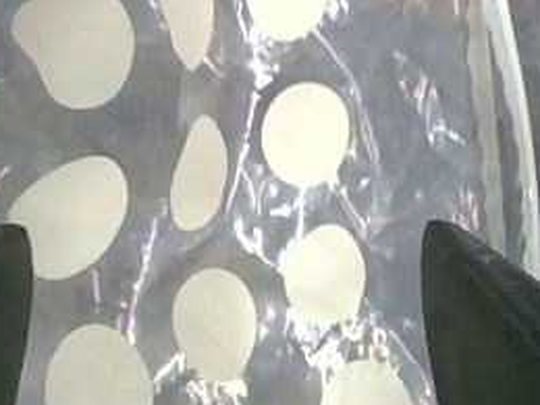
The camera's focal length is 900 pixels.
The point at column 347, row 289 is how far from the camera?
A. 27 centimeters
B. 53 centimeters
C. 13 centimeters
A
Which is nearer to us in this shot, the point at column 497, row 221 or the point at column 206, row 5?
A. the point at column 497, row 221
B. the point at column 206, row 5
B
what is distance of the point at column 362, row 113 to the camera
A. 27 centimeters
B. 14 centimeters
A
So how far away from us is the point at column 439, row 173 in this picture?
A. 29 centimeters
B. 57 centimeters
A
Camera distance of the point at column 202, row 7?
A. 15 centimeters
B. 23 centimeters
B
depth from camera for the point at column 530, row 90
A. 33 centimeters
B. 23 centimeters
A
